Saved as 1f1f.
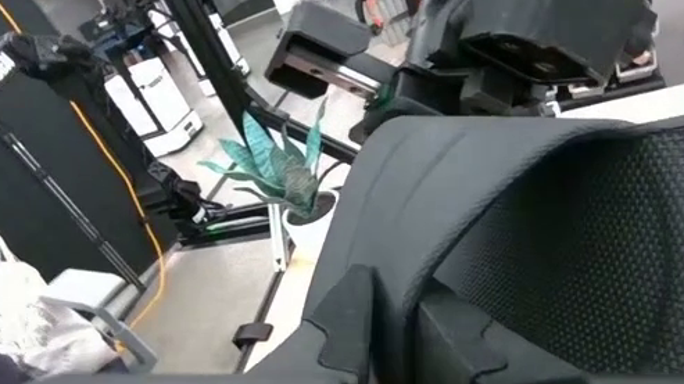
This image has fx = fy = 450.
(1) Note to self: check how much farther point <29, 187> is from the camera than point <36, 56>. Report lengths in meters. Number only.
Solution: 1.73
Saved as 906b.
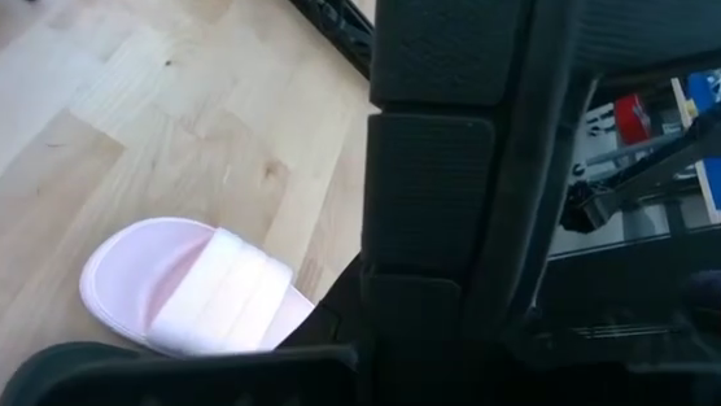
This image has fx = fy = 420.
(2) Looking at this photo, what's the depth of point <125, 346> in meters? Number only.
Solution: 0.30
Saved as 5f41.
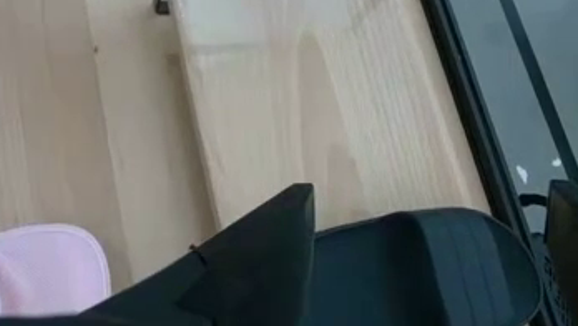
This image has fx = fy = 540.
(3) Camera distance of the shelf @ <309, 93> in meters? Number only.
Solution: 0.40
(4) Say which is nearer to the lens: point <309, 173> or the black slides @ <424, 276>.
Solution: black slides @ <424, 276>
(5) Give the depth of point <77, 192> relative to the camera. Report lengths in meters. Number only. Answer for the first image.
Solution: 2.58
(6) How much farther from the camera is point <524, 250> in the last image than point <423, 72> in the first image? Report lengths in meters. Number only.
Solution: 0.17
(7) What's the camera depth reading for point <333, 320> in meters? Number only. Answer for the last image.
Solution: 0.33
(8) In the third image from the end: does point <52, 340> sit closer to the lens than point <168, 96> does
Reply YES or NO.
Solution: YES
